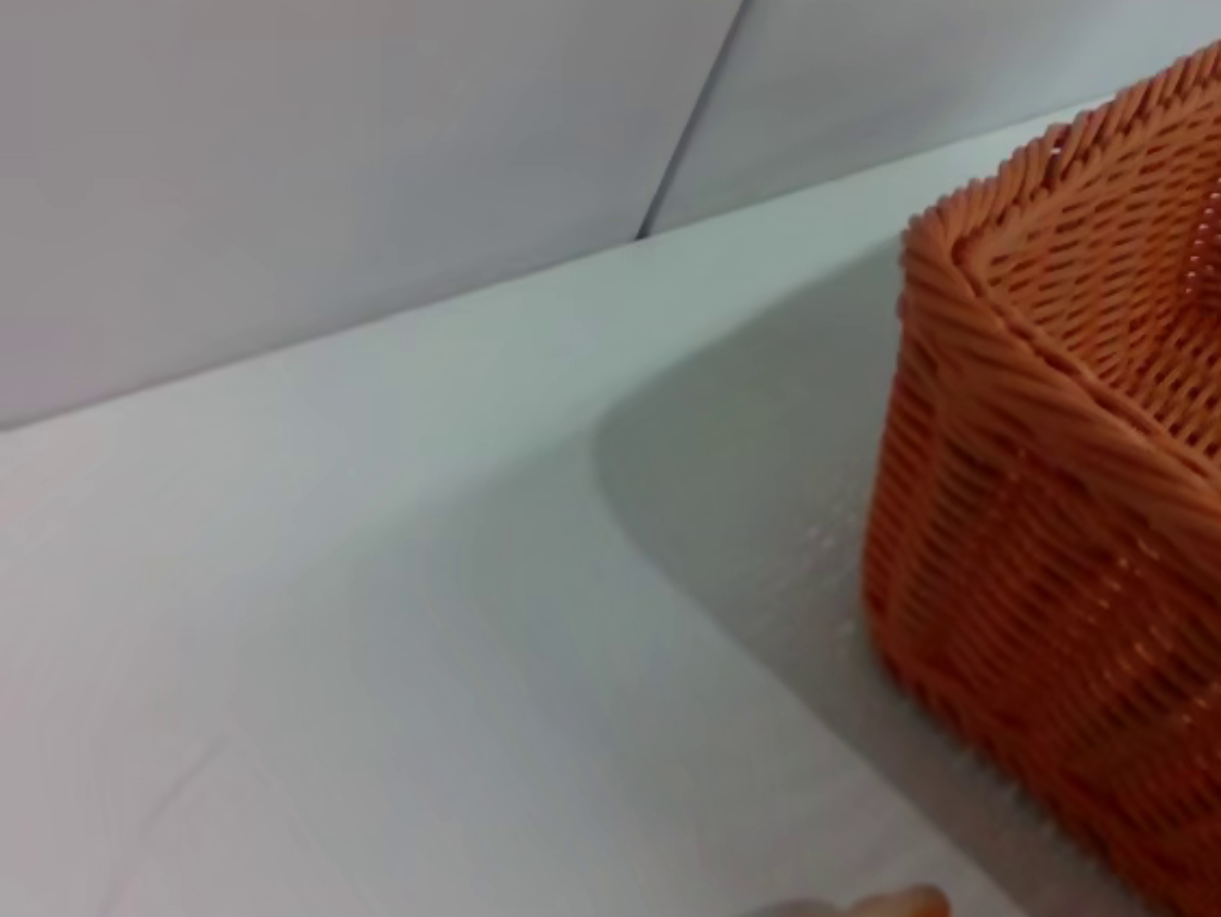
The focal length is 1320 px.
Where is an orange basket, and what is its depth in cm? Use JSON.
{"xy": [1126, 553], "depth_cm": 21.5}
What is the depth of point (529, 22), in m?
0.269
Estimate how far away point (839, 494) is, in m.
0.322
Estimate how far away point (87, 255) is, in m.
0.234
